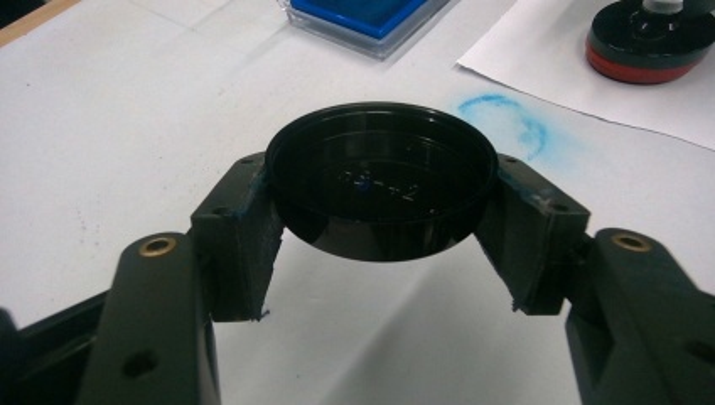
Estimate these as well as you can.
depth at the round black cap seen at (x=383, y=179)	0.095 meters.
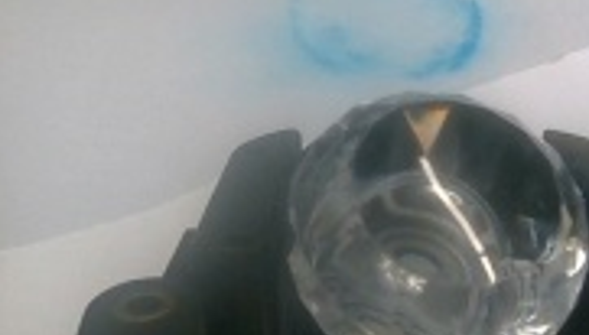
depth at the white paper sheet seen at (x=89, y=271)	0.147 meters.
